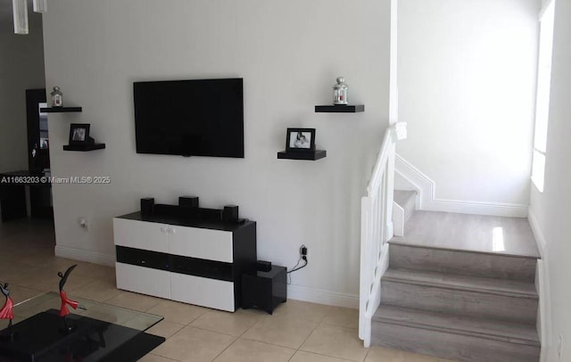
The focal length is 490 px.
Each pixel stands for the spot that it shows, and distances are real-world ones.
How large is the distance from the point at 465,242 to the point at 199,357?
83.9 inches

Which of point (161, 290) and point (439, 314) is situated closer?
point (439, 314)

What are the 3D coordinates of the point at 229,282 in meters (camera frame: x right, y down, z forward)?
(-0.43, 0.78, 3.73)

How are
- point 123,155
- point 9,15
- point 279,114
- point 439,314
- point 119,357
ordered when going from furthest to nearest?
1. point 9,15
2. point 123,155
3. point 279,114
4. point 439,314
5. point 119,357

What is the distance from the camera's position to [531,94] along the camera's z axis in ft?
14.7

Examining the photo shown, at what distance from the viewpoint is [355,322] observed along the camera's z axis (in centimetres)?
357

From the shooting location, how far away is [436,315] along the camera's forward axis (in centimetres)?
326

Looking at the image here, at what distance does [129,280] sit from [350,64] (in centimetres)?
256

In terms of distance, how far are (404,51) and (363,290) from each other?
276 centimetres

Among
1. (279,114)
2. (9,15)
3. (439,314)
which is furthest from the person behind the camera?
(9,15)

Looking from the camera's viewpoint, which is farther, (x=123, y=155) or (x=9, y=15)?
(x=9, y=15)

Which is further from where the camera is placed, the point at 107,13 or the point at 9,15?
the point at 9,15

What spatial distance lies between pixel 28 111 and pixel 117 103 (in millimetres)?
2771

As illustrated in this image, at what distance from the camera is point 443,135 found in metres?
4.89

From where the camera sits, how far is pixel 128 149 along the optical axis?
14.9 feet

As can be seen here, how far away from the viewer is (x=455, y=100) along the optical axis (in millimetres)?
4781

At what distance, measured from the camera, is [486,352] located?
2975 mm

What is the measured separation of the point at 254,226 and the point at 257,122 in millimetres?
859

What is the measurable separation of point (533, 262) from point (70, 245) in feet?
14.2

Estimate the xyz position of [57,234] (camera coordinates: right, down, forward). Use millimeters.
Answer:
(-2416, 563, 5141)

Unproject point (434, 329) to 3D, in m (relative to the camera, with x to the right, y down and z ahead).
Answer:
(0.95, 0.95, 3.09)

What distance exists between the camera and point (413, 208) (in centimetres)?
483

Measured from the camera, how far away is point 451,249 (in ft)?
11.5
